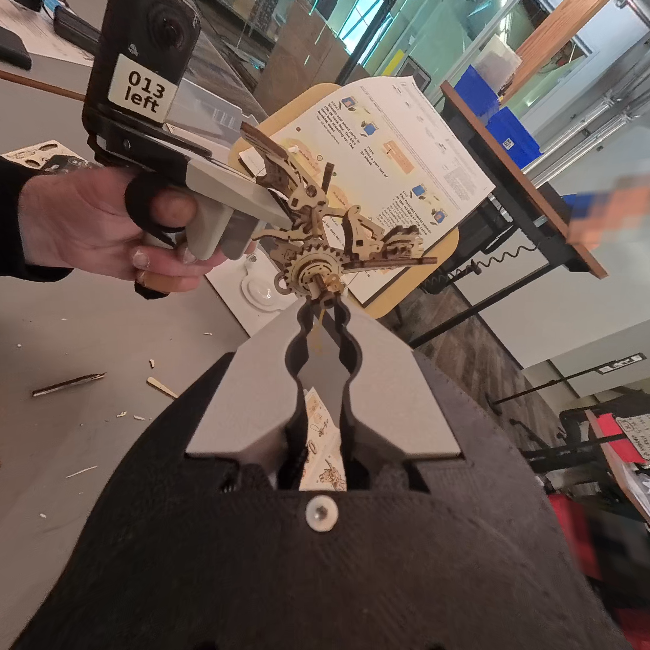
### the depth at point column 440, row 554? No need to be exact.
About 0.04 meters.

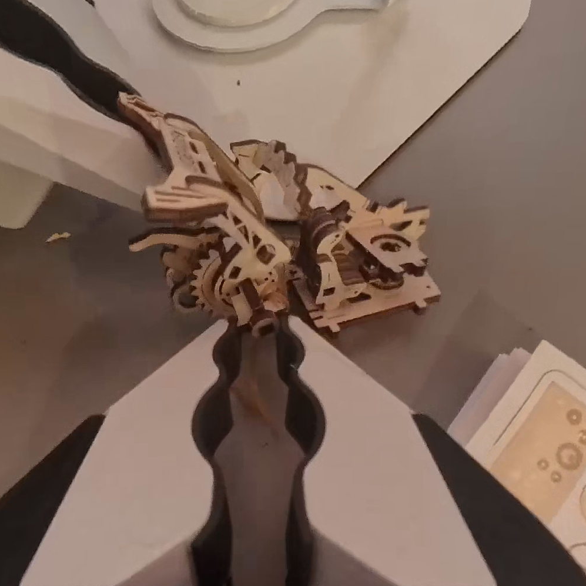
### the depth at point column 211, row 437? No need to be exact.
About 0.10 meters.

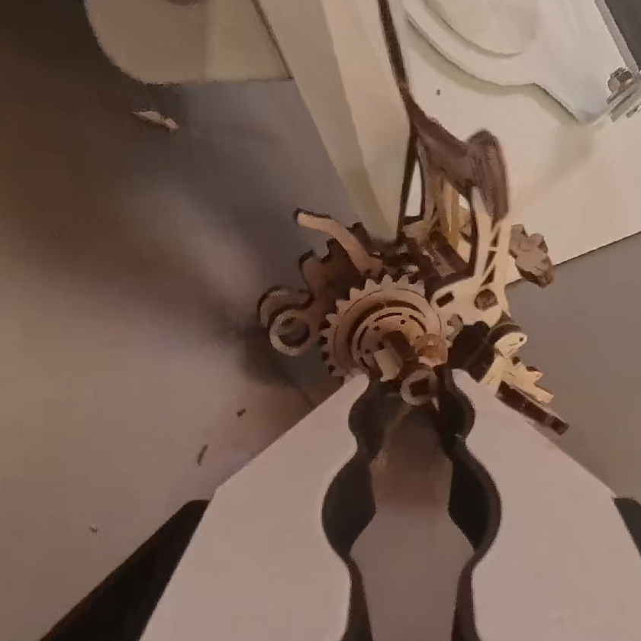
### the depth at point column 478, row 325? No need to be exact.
About 0.15 meters.

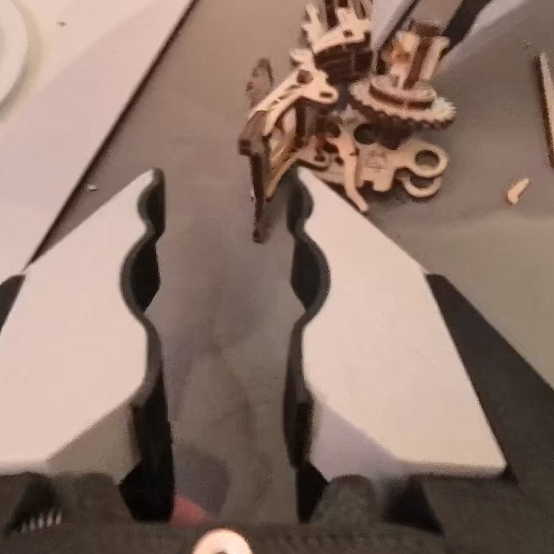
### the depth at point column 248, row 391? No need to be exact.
About 0.16 meters.

